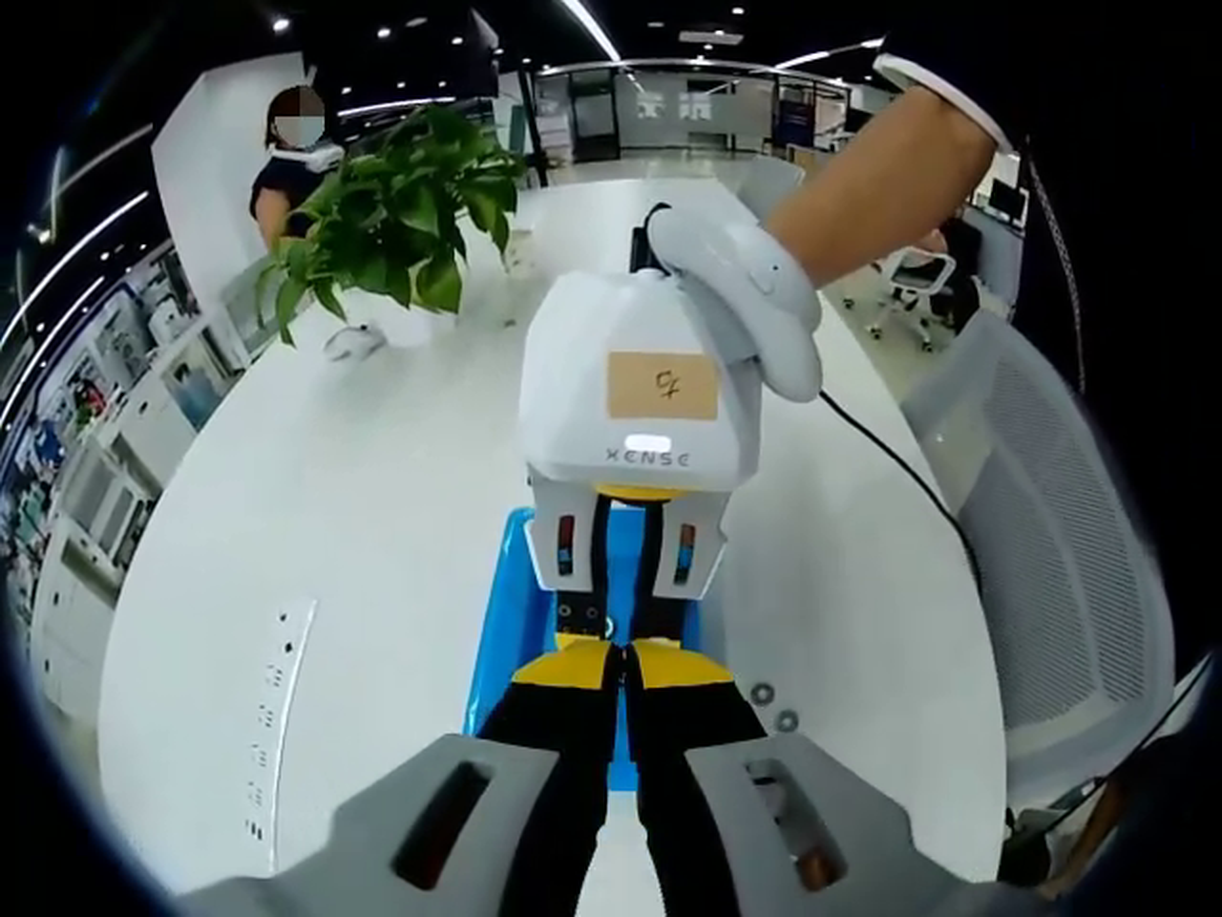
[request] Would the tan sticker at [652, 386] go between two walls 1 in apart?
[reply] Yes.
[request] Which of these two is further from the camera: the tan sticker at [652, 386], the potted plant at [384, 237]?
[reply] The potted plant.
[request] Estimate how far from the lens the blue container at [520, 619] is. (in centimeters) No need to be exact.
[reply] 25 cm.
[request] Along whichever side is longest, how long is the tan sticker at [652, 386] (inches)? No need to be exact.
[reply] 1 in.
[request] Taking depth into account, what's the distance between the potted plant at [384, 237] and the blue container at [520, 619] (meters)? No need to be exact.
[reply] 0.42 m.
